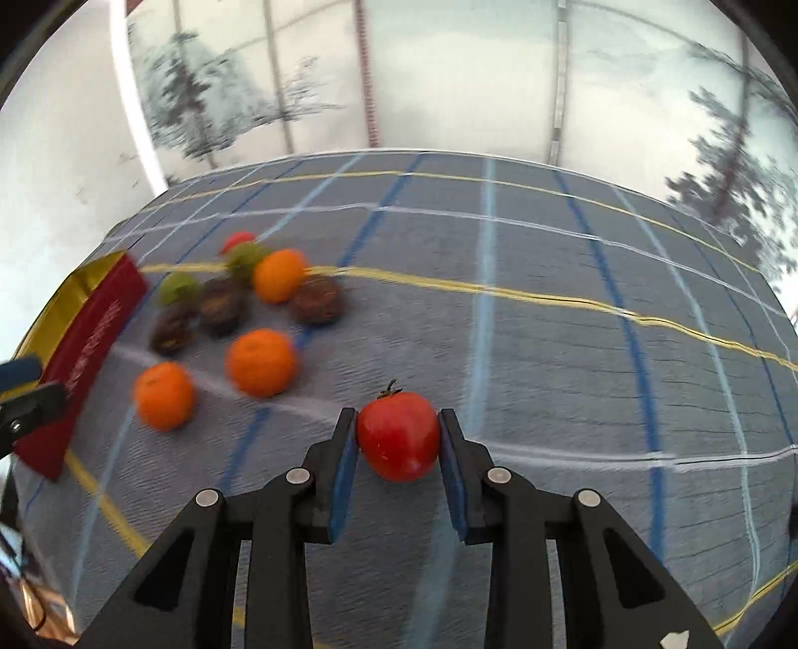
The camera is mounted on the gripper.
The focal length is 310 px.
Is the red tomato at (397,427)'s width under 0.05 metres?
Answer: yes
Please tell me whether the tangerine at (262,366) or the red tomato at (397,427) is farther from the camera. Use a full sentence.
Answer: When the tangerine at (262,366) and the red tomato at (397,427) are compared by camera distance, the farther is the tangerine.
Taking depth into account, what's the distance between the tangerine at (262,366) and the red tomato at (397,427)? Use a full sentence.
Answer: From the tangerine at (262,366) to the red tomato at (397,427) it is 77 millimetres.
